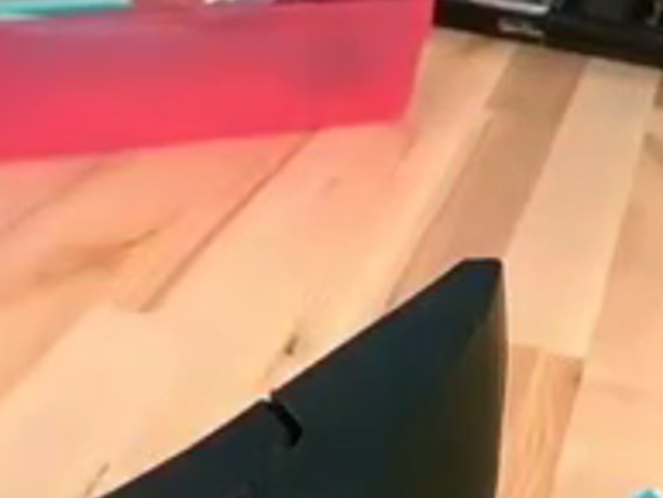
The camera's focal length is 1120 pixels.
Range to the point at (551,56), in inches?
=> 25.6in, roughly.
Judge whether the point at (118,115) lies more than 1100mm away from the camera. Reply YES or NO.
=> NO
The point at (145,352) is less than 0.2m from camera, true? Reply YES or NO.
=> NO
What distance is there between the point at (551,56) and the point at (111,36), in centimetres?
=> The distance is about 26.8cm.
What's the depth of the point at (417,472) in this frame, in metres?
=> Somewhere near 0.078m.
